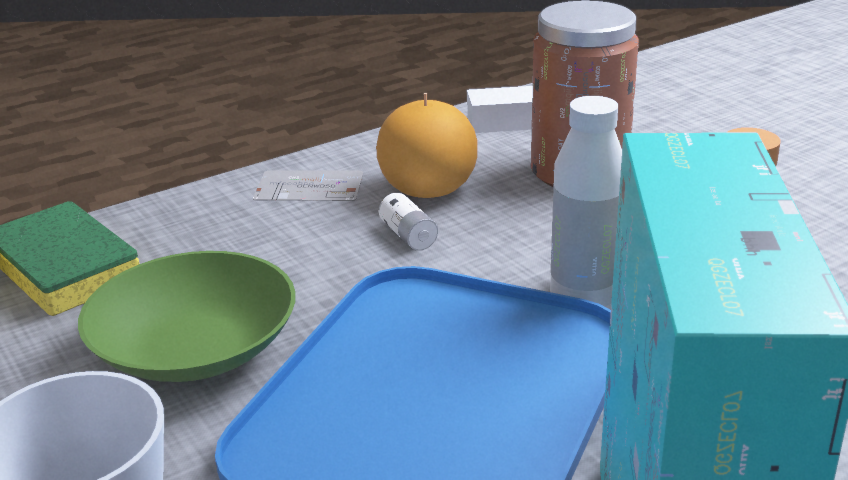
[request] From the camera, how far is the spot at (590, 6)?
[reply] 837 millimeters
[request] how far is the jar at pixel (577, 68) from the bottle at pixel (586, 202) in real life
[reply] 170 millimeters
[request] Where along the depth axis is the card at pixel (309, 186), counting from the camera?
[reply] 881 millimeters
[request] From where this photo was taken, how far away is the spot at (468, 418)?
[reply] 610 millimeters
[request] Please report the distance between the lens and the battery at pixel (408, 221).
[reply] 776 millimeters
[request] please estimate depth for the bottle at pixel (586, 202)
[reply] 670 millimeters
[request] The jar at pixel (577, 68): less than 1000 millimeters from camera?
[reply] yes
